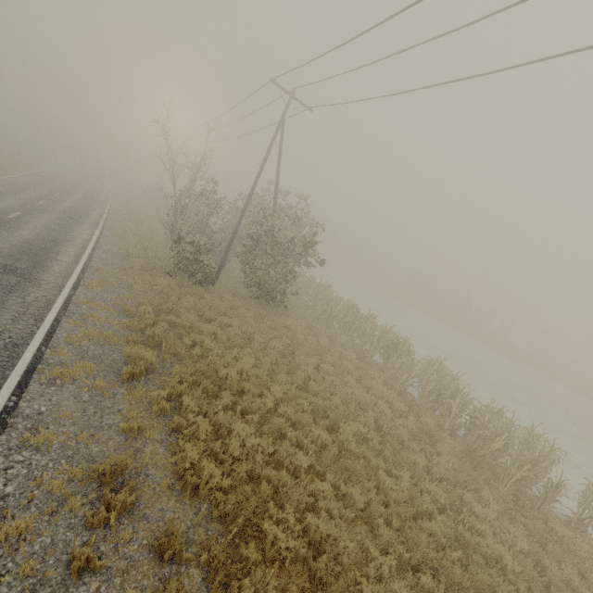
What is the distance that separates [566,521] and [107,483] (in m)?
11.9

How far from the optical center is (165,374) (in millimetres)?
8406

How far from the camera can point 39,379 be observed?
647cm

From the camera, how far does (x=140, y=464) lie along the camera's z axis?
5434 millimetres

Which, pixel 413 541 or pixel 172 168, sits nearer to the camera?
pixel 413 541

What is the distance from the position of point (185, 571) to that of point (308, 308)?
58.5 ft

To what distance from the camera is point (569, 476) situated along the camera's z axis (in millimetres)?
12852

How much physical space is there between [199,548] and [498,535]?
7191 mm

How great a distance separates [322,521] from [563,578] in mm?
5808

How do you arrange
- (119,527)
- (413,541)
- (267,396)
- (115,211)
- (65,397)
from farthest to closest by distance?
(115,211) > (267,396) > (65,397) > (413,541) > (119,527)

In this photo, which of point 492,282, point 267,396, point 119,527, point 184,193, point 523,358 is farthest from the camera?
point 492,282

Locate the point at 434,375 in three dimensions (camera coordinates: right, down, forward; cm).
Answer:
(638, 368, 1376)

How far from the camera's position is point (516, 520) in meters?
8.41

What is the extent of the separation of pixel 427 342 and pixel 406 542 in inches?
952

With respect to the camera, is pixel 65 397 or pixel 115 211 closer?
pixel 65 397

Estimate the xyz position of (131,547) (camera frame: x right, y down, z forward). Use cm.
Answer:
(-243, 368, 436)

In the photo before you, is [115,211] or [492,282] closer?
[115,211]

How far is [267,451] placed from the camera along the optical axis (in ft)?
22.2

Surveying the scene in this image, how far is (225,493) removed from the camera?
5453 mm

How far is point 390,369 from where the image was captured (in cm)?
1506
